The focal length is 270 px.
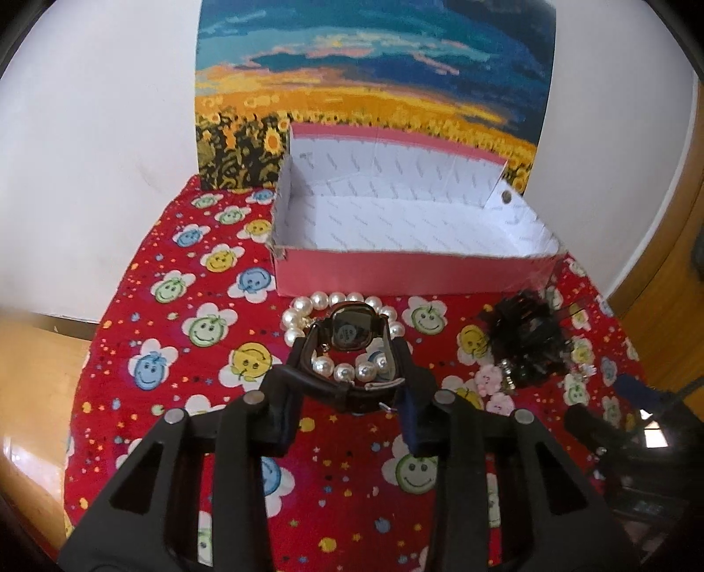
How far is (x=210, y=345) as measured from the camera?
16.2 cm

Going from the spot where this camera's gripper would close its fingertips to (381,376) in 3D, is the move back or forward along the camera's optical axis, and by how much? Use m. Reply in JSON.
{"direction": "forward", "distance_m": 0.035}

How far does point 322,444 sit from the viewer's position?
0.426 feet

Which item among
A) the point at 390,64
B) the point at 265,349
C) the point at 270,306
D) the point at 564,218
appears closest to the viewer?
the point at 265,349

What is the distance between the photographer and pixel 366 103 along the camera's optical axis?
0.27m

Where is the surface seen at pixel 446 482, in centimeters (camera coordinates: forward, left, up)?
(4.3, -2.1, -4.3)

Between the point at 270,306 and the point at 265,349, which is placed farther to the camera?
the point at 270,306

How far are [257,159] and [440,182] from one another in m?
0.23

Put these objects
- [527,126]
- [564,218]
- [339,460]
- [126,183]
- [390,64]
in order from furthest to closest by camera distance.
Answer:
[564,218]
[126,183]
[527,126]
[390,64]
[339,460]

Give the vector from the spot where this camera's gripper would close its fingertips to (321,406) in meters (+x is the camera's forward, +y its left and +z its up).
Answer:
(0.016, 0.015, -0.040)

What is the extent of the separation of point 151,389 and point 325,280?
14.4cm

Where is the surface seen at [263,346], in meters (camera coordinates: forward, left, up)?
(0.169, 0.056, -0.044)

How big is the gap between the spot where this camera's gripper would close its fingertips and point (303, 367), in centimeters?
4.4

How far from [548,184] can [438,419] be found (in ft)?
1.82

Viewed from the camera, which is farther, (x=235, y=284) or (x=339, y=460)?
(x=235, y=284)

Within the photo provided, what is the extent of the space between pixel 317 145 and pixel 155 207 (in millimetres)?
319

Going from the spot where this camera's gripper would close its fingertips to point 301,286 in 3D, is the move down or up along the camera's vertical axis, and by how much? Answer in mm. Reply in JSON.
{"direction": "up", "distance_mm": 31}

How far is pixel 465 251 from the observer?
26.4 centimetres

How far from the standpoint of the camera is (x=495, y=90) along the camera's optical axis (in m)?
0.26

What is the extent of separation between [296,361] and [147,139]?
431 millimetres

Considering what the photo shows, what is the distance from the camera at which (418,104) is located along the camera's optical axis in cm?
27.5

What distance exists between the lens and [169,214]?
26.5cm

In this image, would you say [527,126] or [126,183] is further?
[126,183]

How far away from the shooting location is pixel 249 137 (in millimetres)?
281

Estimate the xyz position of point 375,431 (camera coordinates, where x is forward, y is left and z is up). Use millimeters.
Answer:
(138, -16, -87)

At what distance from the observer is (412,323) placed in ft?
0.64

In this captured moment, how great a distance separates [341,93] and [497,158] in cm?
20.9
